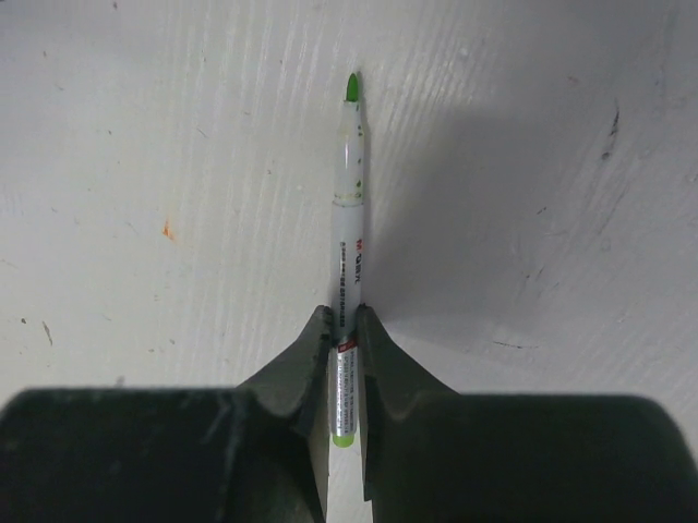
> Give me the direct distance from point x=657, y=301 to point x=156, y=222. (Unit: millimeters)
169
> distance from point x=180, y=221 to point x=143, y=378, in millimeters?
99
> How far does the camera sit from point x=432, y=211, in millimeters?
126
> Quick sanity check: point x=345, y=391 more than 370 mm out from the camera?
Nope.
